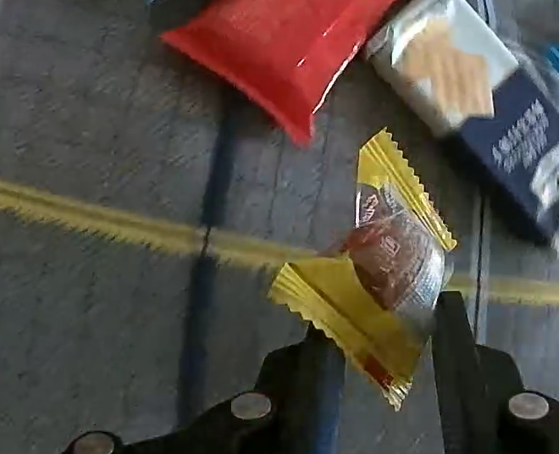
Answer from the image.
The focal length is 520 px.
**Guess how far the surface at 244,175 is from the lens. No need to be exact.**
18 centimeters

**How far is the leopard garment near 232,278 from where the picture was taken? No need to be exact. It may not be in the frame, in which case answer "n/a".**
n/a

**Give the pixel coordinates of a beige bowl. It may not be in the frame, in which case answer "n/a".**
n/a

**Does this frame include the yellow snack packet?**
Yes

